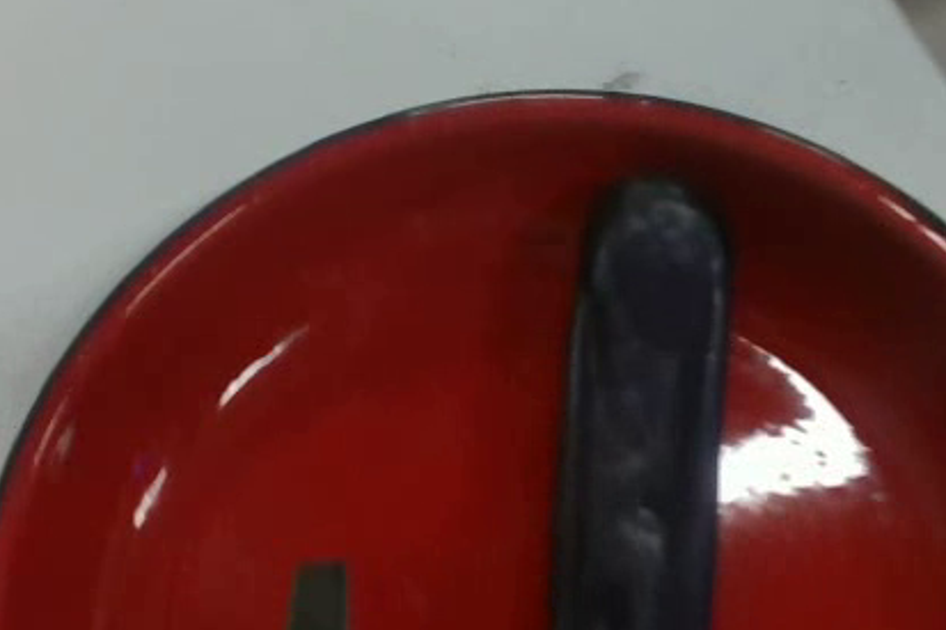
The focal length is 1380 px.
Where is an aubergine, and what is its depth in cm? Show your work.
Pixel: (635, 491)
Edge pixels: (557, 498), (717, 508)
Apparent span = √((717 − 557)² + (508 − 498)²) = 160 px
Real span ≈ 3.5 cm
Depth = focal length × real span ÷ apparent span = 1380 × 3.5 ÷ 160 = 30.2 cm
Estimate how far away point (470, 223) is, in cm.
36.2
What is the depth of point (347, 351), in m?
0.360
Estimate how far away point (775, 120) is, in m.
0.371
